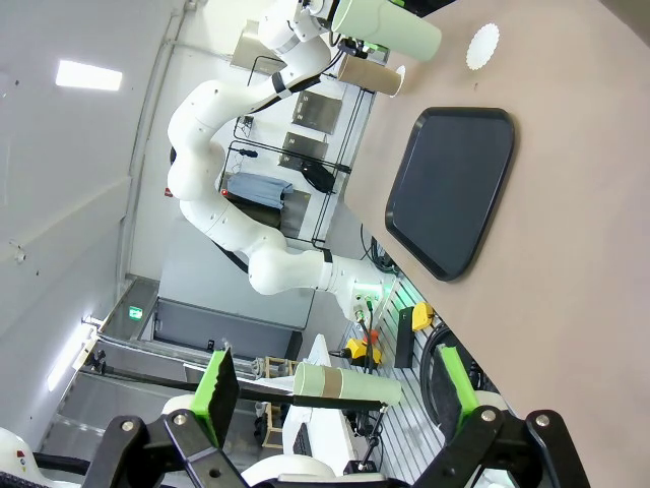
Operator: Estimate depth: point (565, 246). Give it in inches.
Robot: It's about 12.8 inches away.
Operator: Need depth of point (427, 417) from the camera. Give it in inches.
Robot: I'd say 27.7 inches.
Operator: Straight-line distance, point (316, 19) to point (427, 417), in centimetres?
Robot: 81.3 centimetres
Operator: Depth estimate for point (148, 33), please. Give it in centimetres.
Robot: It's 308.4 centimetres away.
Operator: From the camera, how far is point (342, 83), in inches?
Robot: It's about 154.3 inches away.
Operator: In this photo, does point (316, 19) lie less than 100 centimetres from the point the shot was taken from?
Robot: Yes.
